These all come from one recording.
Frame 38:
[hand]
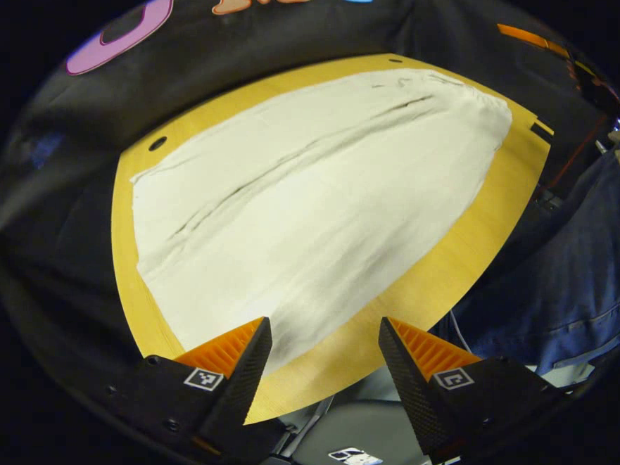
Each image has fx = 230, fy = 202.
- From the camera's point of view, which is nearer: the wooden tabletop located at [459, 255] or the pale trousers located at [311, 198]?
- the wooden tabletop
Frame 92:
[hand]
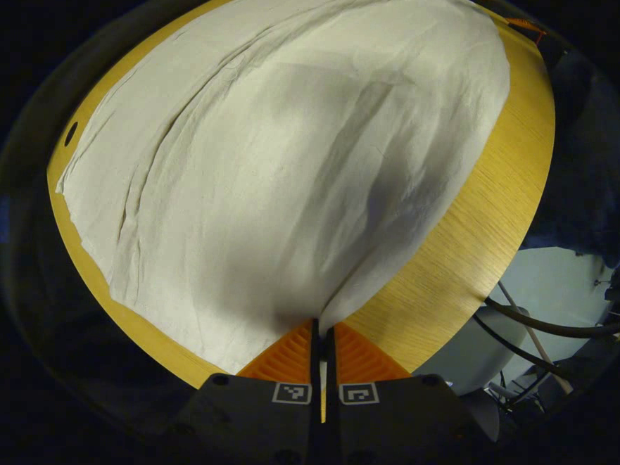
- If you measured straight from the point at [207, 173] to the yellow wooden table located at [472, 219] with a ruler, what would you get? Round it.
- roughly 17 cm
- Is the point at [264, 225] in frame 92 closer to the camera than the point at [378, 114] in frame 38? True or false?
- true
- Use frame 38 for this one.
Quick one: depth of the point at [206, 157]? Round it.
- roughly 31 cm
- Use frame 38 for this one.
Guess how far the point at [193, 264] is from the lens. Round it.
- roughly 23 cm
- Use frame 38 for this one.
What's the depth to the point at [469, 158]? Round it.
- roughly 25 cm
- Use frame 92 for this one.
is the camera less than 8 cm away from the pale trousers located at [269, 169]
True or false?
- false
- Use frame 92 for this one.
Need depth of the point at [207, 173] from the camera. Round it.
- roughly 13 cm
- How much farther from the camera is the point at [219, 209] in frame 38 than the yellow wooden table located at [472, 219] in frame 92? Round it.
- 14 cm
